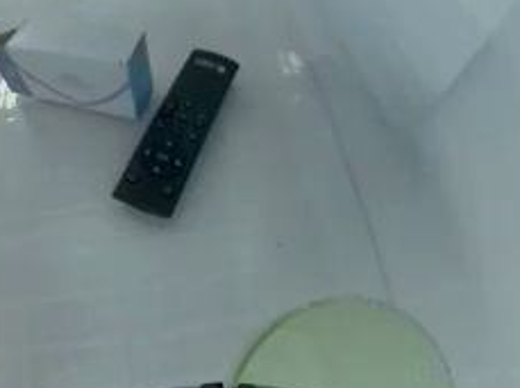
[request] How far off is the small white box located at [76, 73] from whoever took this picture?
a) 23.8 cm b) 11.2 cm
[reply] a)
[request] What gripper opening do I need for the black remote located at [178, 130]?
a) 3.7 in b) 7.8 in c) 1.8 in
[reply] c)
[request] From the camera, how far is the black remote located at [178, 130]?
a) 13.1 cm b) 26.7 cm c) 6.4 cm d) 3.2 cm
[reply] b)
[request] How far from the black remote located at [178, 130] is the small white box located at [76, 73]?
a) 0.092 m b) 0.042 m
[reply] a)
